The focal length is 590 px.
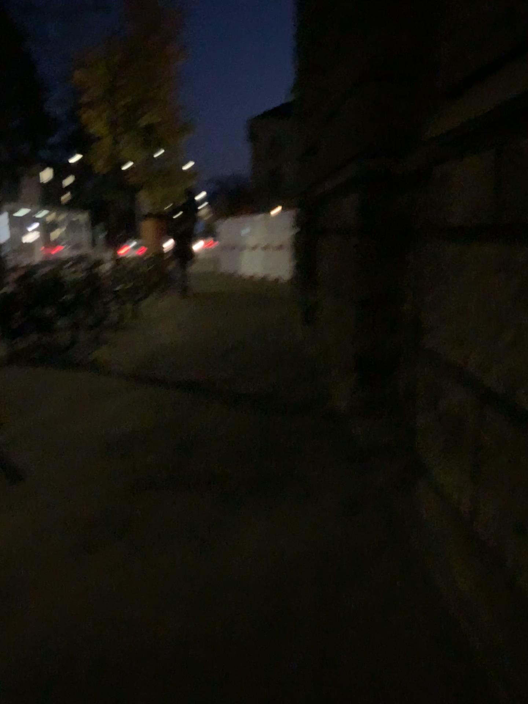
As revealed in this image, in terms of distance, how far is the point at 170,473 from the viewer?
3355mm

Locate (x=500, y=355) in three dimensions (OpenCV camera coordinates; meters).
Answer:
(0.74, 0.03, 1.85)

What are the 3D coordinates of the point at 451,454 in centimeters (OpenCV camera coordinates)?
(73, 42, 228)

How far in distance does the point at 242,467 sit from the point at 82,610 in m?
1.41

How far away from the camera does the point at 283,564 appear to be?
242 centimetres

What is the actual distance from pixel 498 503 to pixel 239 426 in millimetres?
2436

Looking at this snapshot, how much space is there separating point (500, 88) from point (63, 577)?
7.79ft

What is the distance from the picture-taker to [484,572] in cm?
200

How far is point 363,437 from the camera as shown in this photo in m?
3.77

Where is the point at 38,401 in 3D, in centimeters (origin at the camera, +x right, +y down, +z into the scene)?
(-186, 47, 489)

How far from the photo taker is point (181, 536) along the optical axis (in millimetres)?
2652

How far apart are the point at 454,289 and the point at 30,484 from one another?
245 centimetres

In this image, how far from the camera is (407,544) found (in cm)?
252

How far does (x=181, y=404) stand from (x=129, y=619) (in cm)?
265

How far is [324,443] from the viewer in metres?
3.75

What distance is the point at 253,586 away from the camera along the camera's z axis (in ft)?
7.45

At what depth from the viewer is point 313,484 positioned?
317 cm
